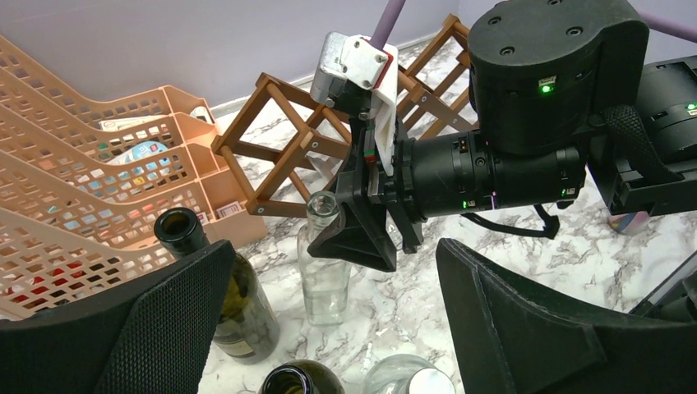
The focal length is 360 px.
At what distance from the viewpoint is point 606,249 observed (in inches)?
23.08

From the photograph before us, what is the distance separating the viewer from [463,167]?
0.223 m

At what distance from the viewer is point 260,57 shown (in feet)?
2.373

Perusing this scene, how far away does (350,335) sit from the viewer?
1.606 feet

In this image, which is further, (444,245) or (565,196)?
(565,196)

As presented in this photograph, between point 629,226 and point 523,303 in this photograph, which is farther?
point 629,226

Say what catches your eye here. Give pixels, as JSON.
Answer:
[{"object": "clear glass wine bottle", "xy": [325, 283]}]

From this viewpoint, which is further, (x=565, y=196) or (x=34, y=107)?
(x=34, y=107)

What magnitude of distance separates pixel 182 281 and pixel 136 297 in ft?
0.060

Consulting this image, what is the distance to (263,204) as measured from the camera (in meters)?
0.416

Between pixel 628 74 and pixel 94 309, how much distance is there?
0.216 meters

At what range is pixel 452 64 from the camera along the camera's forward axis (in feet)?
2.845

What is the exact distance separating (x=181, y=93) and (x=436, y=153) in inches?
23.30

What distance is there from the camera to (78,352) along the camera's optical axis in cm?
6.3

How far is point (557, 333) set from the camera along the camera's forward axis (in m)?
0.066

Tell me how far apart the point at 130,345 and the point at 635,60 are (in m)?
0.212

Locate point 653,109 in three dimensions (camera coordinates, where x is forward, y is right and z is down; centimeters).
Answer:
(19.5, 16.7, -5.1)

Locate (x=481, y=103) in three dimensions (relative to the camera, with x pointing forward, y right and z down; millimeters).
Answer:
(184, 67, -51)
